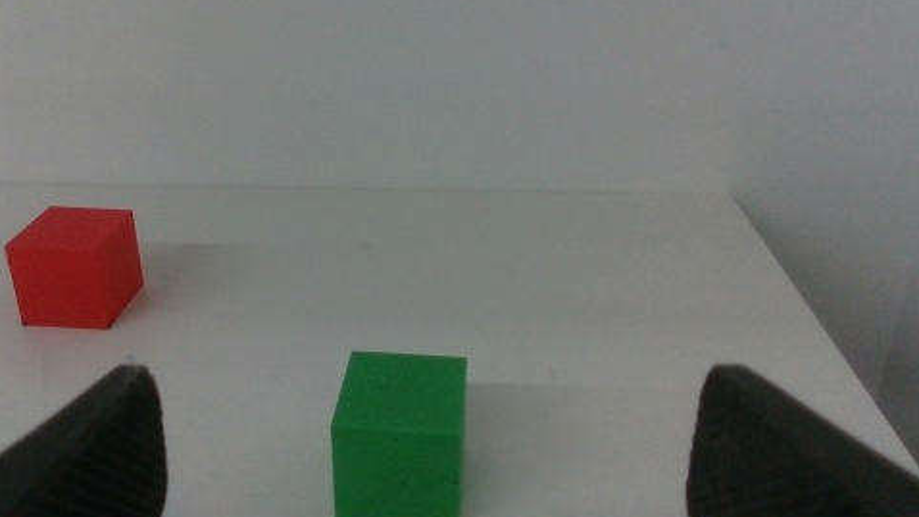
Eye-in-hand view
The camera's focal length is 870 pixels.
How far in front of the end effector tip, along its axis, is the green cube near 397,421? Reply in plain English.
18.1 centimeters.

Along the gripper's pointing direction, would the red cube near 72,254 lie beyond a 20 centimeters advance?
Yes

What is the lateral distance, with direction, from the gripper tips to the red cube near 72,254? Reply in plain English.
Looks like 17.3 centimeters left.

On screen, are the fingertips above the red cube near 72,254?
No.

